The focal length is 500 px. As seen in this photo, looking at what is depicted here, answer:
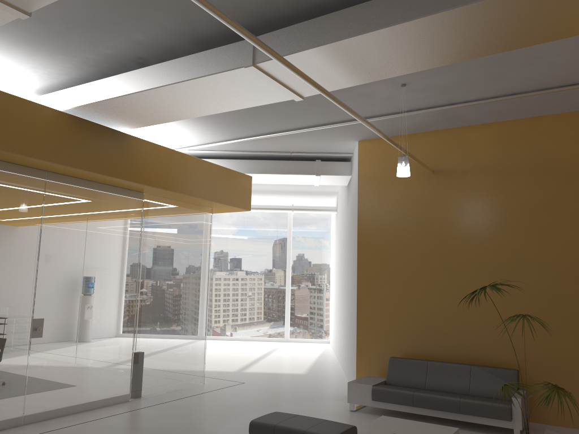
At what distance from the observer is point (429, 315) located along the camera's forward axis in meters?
8.10

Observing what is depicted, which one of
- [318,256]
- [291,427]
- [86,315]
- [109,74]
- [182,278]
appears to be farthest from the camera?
[318,256]

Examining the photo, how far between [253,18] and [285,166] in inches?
211

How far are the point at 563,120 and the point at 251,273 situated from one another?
1140 cm

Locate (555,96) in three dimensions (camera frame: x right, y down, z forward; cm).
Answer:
(364, -165, 687)

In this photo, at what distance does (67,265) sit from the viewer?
6.98 metres

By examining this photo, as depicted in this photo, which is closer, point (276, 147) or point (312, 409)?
point (312, 409)

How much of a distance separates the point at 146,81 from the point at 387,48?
281 cm

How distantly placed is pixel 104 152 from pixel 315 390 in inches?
213

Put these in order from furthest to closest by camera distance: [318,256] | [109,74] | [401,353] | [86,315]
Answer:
[318,256] → [401,353] → [86,315] → [109,74]

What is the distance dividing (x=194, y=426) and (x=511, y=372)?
4.41 meters

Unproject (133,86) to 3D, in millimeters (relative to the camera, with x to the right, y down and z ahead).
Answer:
(-1840, -1546, 5922)

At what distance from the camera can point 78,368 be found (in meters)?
7.05

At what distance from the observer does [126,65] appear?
246 inches

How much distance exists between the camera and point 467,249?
26.0ft

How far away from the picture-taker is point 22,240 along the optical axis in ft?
21.2

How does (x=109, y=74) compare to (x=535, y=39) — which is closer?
(x=535, y=39)

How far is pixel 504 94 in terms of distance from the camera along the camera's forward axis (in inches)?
269

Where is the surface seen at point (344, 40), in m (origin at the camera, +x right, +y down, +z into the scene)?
(0.50, -1.59, 4.52)

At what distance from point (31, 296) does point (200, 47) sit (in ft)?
12.7

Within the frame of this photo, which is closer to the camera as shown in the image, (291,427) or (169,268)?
(291,427)

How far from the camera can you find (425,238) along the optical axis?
829 centimetres

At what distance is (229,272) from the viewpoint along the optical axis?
1695cm
